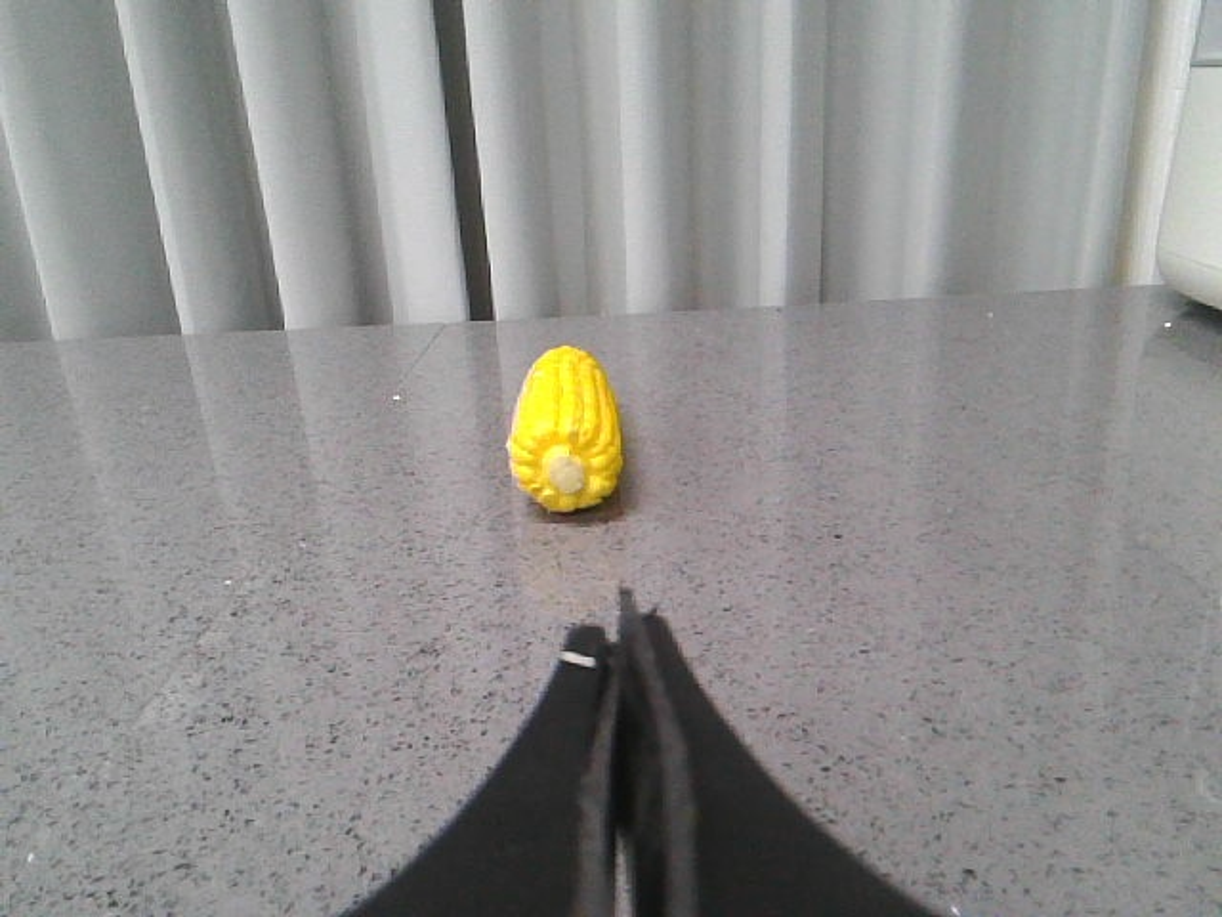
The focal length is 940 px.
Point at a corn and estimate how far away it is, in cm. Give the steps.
Position in the image: (566, 449)
Edges: (511, 435), (617, 422)
Span in pixels = sqrt((617 - 511)^2 + (435 - 422)^2) = 107 px
Actual span ≈ 4.7 cm
Depth = focal length * actual span / span in pixels = 940 * 4.7 / 107 = 41.3 cm
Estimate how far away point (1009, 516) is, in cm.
38.7
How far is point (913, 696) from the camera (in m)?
0.28
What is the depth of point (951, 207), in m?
0.75
